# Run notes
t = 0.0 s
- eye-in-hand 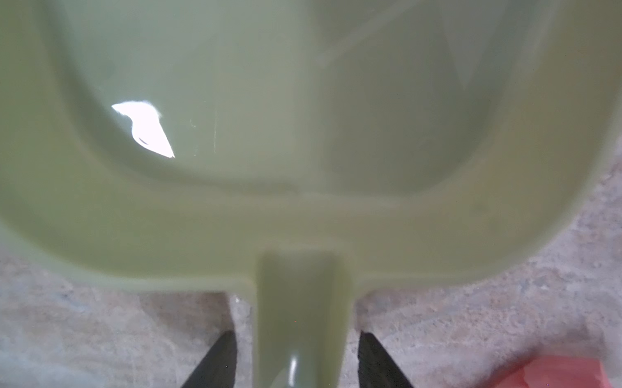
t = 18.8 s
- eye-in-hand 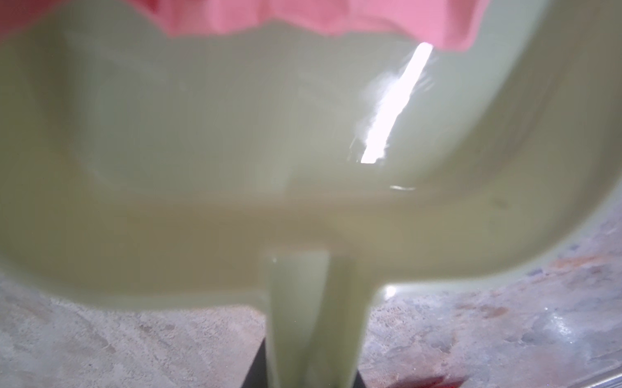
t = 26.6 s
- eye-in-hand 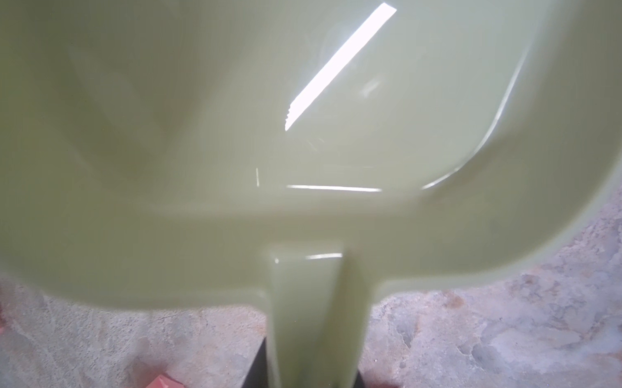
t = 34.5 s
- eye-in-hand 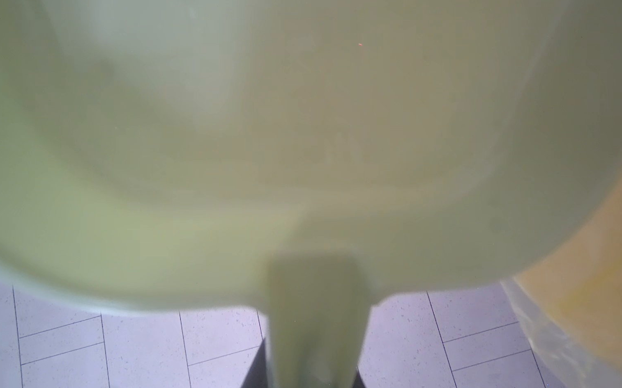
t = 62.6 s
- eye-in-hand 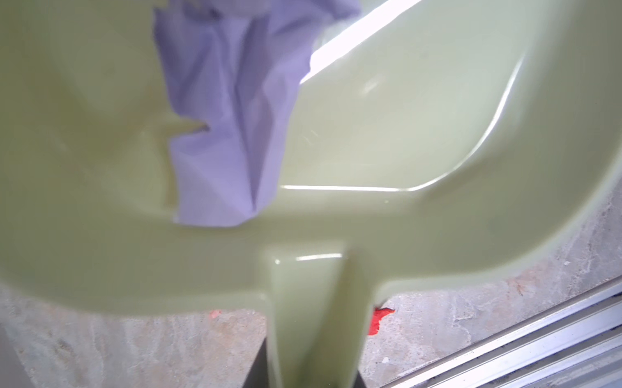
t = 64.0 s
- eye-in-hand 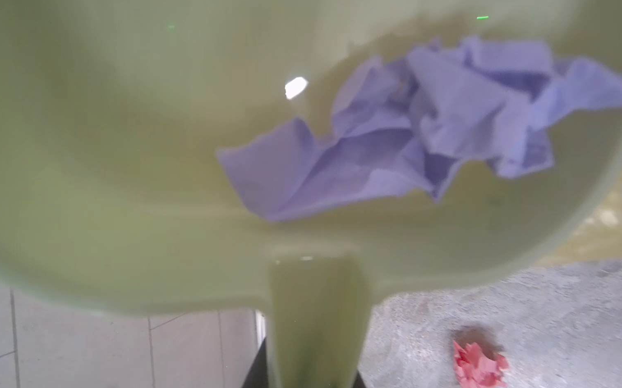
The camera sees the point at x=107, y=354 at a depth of 31.5 centimetres.
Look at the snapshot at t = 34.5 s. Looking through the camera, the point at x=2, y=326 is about 41.5 centimetres away.
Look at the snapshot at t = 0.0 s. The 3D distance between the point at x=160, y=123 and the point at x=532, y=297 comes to 13.9 centimetres.
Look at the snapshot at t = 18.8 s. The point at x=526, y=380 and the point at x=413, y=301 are 14.8 centimetres apart.
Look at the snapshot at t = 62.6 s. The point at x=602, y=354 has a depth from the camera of 31.5 centimetres.
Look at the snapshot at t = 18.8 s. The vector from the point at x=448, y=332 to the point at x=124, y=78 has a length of 19.0 centimetres.
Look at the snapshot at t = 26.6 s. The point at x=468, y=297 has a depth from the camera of 19.0 centimetres.
